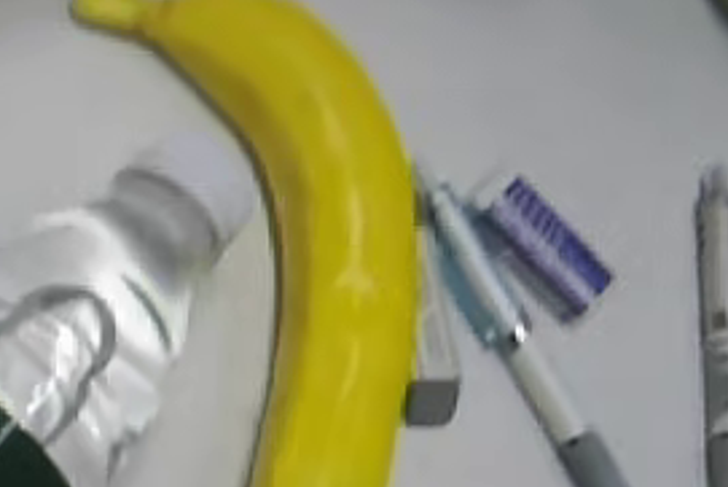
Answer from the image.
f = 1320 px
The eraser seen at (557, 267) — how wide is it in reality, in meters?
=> 0.022 m.
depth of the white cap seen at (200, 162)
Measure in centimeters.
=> 36.1 cm.
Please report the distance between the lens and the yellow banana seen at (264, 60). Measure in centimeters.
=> 36.6 cm.
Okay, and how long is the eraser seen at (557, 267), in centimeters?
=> 4.9 cm.
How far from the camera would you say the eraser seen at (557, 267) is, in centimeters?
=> 39.9 cm.
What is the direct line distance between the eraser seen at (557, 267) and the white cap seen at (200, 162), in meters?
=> 0.117 m.
